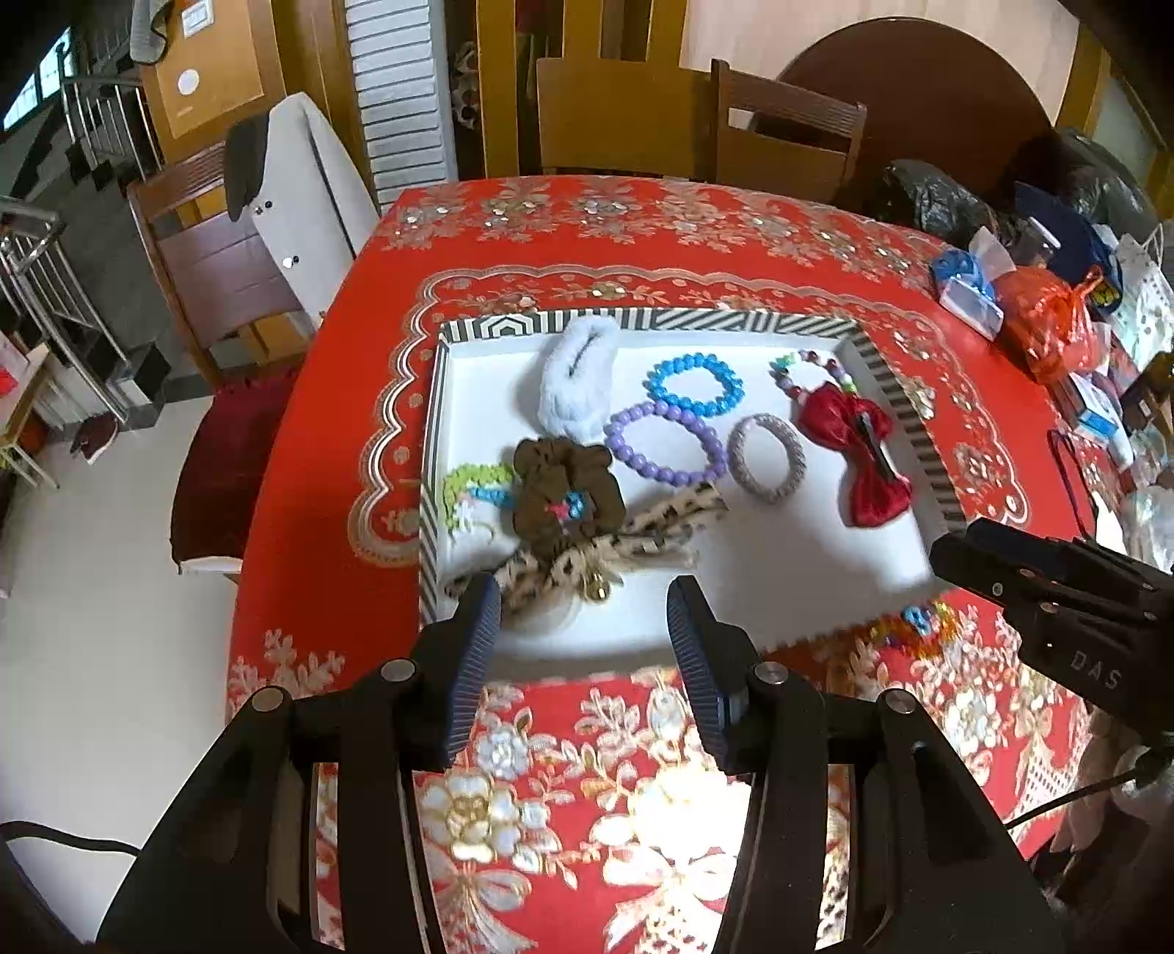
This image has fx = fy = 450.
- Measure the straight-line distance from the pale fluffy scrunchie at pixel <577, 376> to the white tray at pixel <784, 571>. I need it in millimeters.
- That's roughly 161 millimeters.
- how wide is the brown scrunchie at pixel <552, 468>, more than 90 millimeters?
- no
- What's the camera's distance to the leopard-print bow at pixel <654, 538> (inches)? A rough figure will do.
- It's roughly 9 inches from the lens.
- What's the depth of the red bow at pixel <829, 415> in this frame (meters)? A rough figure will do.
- 0.28 meters.
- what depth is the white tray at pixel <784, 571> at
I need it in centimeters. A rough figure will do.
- Estimated at 24 centimeters.
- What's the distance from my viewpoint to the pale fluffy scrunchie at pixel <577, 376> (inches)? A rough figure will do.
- Somewhere near 10 inches.
